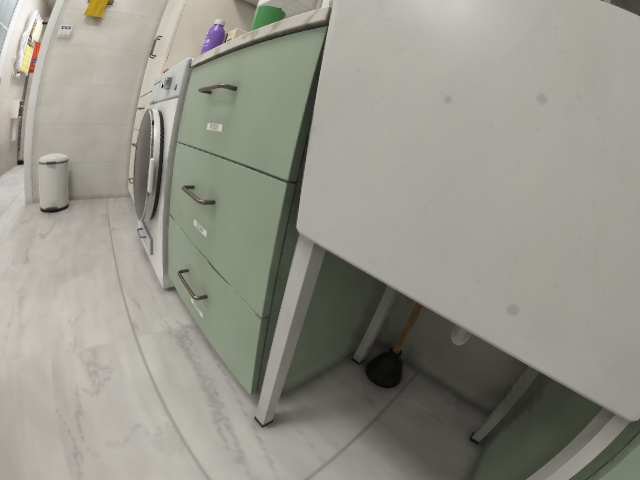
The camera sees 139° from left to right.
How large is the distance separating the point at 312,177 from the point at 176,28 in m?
1.417

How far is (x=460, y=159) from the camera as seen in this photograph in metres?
0.194

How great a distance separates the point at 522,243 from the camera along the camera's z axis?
16.7 cm

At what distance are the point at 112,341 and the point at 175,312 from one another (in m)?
0.269

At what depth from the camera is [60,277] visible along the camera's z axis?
28.07 inches

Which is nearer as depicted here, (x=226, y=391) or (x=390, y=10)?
(x=390, y=10)

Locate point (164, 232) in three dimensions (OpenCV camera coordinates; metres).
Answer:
(-0.558, -0.027, 0.833)

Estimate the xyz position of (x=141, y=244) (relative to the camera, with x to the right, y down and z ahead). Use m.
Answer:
(-0.953, 0.024, 1.183)

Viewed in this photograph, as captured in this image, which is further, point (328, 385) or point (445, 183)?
point (328, 385)

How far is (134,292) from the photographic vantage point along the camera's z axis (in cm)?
84.0

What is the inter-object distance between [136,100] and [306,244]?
211.7 cm

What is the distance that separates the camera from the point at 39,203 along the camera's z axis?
3.837ft

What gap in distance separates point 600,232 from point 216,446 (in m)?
0.734

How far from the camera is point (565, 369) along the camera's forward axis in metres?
0.138

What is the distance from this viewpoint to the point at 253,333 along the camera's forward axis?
18.96 inches

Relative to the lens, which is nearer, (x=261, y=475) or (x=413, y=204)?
(x=413, y=204)

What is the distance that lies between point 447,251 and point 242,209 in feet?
1.185

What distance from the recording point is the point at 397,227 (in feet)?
0.811

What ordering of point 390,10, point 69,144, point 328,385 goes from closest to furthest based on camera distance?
point 390,10, point 328,385, point 69,144

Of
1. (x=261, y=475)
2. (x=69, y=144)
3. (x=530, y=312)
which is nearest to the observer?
(x=530, y=312)

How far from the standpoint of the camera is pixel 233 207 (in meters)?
0.485

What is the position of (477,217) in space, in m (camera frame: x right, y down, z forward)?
(0.131, -0.019, 0.192)

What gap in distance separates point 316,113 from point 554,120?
0.257 m
